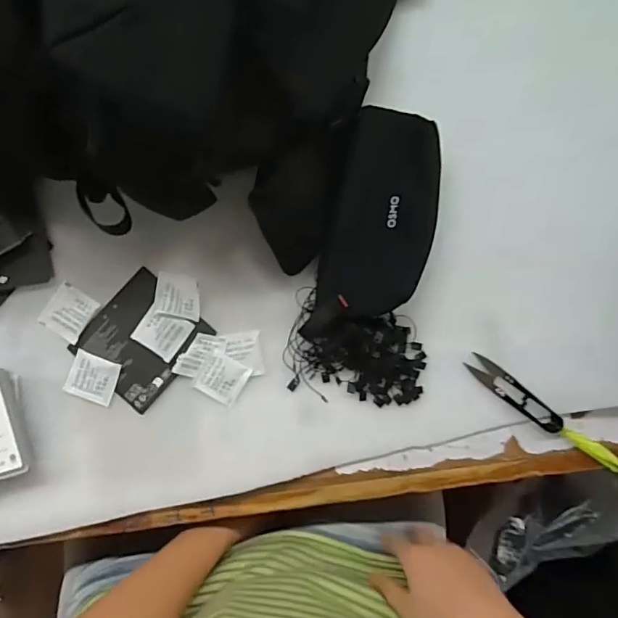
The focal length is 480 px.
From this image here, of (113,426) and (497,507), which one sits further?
(497,507)

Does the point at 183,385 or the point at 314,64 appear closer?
the point at 314,64

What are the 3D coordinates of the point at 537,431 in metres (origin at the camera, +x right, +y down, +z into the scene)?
(0.210, 0.113, 0.441)

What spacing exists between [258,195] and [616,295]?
0.40 meters

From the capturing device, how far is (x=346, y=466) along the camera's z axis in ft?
1.43

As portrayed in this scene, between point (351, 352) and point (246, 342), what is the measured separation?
0.311ft

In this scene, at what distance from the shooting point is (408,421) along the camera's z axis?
437 mm

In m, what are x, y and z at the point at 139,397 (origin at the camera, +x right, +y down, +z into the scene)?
(-0.150, 0.079, 0.428)

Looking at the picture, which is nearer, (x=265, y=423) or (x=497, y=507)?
(x=265, y=423)

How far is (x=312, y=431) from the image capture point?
433 mm

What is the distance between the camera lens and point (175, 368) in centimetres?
42.5

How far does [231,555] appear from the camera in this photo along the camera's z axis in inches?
18.19

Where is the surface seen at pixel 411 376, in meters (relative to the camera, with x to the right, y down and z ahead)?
(0.093, 0.061, 0.438)

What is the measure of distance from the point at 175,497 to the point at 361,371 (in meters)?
0.20

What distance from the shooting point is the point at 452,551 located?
1.320 ft

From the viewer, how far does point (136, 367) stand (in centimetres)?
42.7

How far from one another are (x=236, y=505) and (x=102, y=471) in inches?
4.84

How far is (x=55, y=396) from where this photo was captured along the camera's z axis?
425mm

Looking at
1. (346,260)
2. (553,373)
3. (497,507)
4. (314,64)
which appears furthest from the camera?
(497,507)

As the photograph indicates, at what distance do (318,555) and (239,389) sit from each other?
7.22 inches

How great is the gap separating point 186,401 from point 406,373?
0.654 ft

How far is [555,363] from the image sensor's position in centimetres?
53.2

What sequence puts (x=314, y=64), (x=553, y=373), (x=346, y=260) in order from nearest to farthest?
(x=314, y=64)
(x=346, y=260)
(x=553, y=373)
